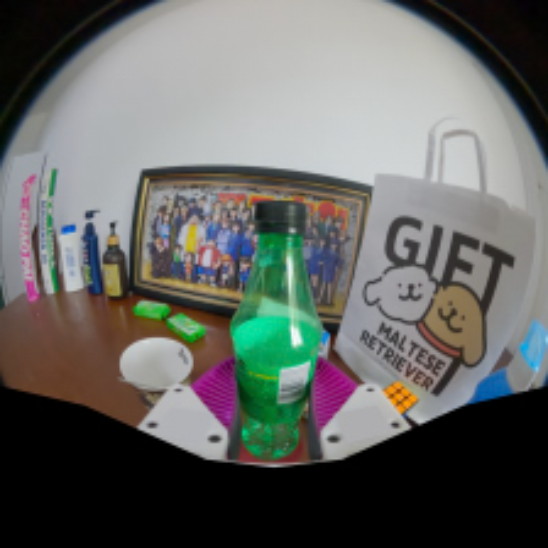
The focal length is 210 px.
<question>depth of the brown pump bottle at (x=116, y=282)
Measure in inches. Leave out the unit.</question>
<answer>17.7</answer>
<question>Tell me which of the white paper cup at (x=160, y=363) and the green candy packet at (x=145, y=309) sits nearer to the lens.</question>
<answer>white paper cup</answer>
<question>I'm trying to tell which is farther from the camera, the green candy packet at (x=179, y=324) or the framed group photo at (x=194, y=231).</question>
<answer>framed group photo</answer>
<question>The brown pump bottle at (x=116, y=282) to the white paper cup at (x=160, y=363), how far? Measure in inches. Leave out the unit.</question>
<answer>13.7</answer>
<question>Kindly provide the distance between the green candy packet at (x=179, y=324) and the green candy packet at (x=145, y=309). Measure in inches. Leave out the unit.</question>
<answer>4.4</answer>
